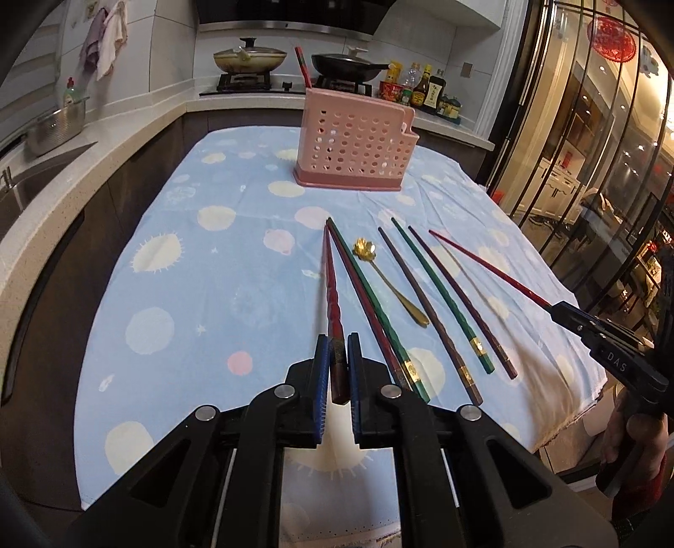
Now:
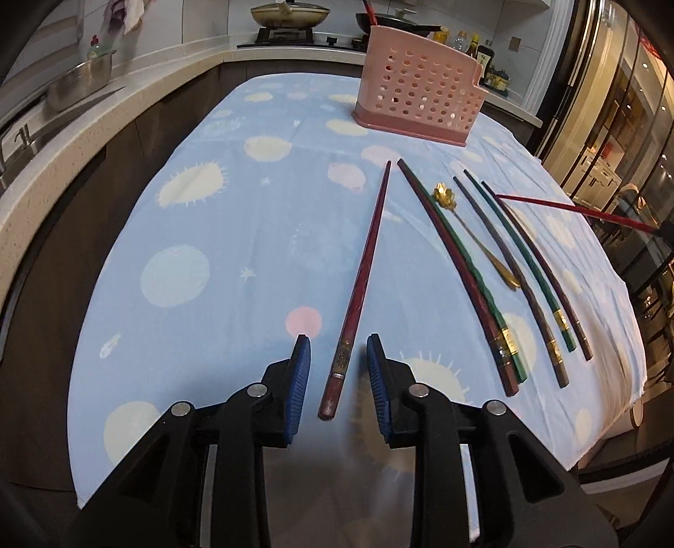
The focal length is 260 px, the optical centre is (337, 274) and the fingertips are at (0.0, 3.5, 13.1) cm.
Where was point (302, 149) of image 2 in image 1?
[244, 217]
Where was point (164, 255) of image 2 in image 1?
[141, 315]
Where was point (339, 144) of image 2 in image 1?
[276, 208]
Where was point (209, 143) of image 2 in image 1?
[170, 212]
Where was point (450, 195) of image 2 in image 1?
[369, 248]
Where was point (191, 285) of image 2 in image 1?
[162, 337]
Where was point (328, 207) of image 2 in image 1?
[262, 271]
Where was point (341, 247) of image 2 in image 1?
[269, 305]
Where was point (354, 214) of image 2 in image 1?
[282, 275]
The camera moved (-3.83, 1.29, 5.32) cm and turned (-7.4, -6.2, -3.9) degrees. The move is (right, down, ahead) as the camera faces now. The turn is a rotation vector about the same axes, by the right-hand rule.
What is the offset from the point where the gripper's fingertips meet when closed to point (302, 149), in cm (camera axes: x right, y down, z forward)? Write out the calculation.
In image 1: (244, 217)
Lens distortion: too large to triangulate
Estimated depth ≈ 24.0 cm
Right of the camera ≈ -3.5 cm
Down from the camera ≈ -12.5 cm
Offset = (right, down, depth) - fingertips = (-3.5, -12.5, 24.0) - (0.0, 3.5, 13.1) = (-3.5, -16.0, 10.9) cm
Would closing now pinch that exact spot? no
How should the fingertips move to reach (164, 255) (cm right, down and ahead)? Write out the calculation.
In image 1: (141, 315)
Lens distortion: too large to triangulate
Estimated depth ≈ 14.5 cm
Right of the camera ≈ -11.5 cm
Down from the camera ≈ -1.2 cm
Offset = (right, down, depth) - fingertips = (-11.5, -1.2, 14.5) - (0.0, 3.5, 13.1) = (-11.5, -4.7, 1.4) cm
Would closing now pinch that exact spot? no
